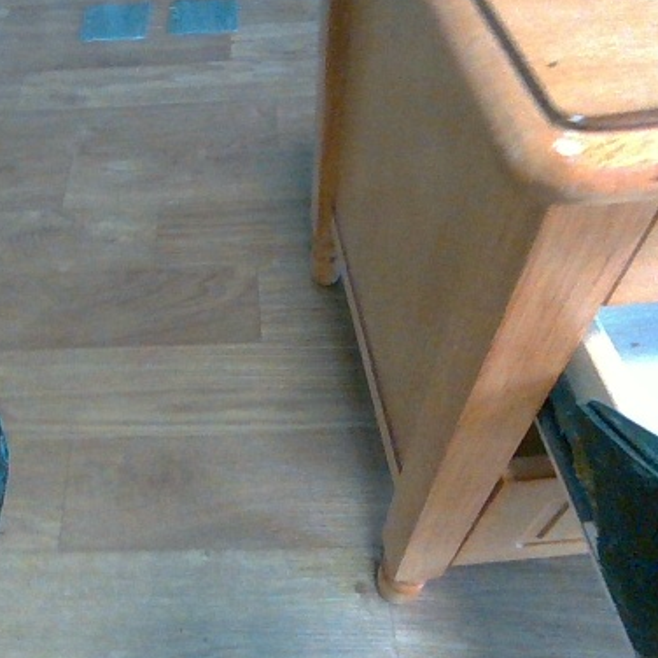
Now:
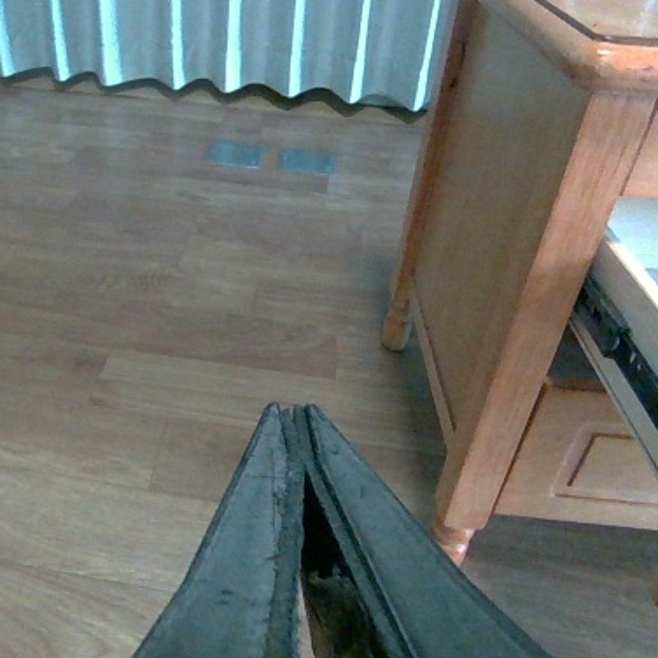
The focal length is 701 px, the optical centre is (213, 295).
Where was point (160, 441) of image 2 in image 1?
[65, 476]
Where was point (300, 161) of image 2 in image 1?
[192, 17]
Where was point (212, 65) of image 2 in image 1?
out of view
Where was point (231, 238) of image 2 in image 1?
[121, 153]
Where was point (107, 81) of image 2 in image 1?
out of view
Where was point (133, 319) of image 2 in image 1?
[16, 301]
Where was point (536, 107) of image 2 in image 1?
[457, 124]
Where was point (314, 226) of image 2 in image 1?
[217, 114]
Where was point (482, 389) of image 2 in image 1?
[421, 482]
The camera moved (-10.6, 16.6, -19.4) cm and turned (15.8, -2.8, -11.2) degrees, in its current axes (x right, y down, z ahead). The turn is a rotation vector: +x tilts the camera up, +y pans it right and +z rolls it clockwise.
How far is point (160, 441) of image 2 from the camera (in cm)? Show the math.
In image 1: (65, 476)
Lens distortion: small
Corrected for the turn = (65, 476) rotated by (-15.8, 2.8, 11.2) degrees = (30, 665)
Parallax in y = 665 - 441 = 224 px
Pixels from centre = 665 - 295 = 370 px
Depth = (focal length * move down - pixels from centre * move ahead) / parallax = (701 * 16.6 - 370 * (-19.4)) / 224 = (11636.6 - (-7178)) / 224 = 18814.6 / 224 = 84.0 cm
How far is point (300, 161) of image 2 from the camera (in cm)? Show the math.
In image 1: (192, 17)
Lens distortion: small
Corrected for the turn = (192, 17) rotated by (-15.8, 2.8, 11.2) degrees = (259, 226)
Parallax in y = 226 - 161 = 65 px
Pixels from centre = 226 - 295 = -69 px
Depth = (focal length * move down - pixels from centre * move ahead) / parallax = (701 * 16.6 - (-69) * (-19.4)) / 65 = (11636.6 - 1338.6) / 65 = 10298 / 65 = 158.4 cm
